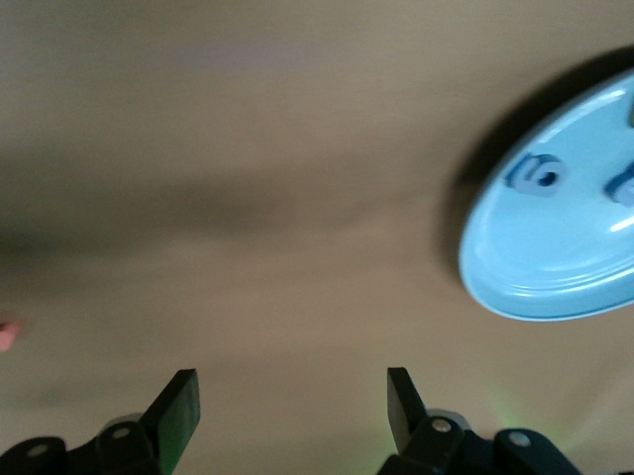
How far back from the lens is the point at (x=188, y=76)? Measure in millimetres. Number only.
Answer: 176
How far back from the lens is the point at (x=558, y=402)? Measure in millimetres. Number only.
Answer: 457
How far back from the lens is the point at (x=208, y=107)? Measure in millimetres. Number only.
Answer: 186
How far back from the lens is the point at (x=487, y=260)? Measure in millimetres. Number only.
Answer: 259
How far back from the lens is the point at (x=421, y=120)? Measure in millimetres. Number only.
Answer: 201
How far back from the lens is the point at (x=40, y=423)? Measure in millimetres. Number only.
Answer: 379
